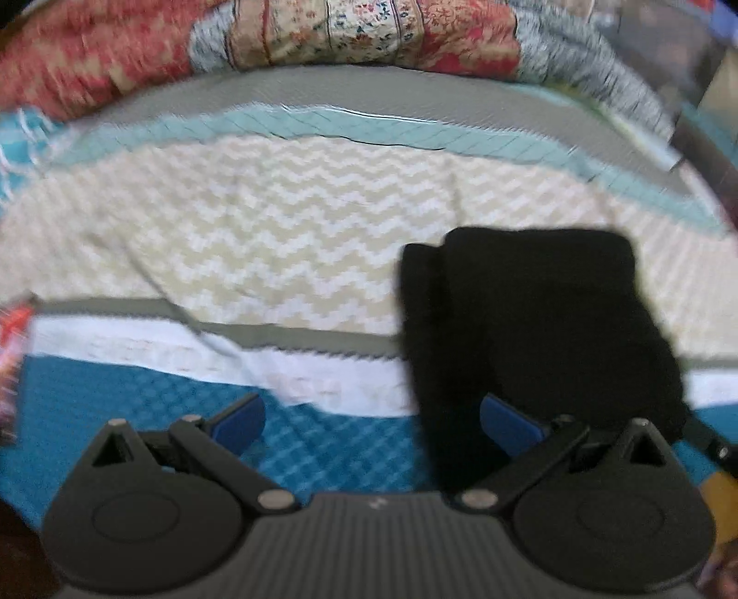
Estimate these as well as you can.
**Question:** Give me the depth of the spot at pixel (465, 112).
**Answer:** 47 centimeters.

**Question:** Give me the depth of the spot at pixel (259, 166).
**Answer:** 34 centimeters.

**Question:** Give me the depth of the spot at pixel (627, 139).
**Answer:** 53 centimeters.

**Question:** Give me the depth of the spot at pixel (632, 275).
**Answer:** 21 centimeters.

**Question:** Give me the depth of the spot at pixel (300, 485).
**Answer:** 19 centimeters.

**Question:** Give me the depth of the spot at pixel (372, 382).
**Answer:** 23 centimeters.

